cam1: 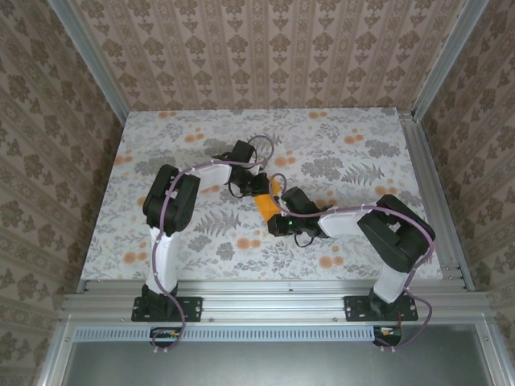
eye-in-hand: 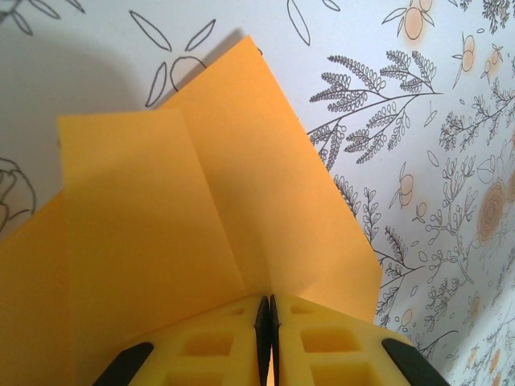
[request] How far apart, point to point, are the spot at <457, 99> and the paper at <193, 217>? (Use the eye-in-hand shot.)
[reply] 5.3 inches
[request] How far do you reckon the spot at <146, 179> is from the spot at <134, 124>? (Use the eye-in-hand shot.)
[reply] 0.5 inches
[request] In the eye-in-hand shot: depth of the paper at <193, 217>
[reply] 3.0 inches
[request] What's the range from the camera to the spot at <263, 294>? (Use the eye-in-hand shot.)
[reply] 3.7 inches
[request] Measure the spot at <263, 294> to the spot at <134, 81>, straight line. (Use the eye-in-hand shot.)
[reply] 2.6 inches
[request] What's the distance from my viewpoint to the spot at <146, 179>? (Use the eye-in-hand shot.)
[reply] 2.6 inches
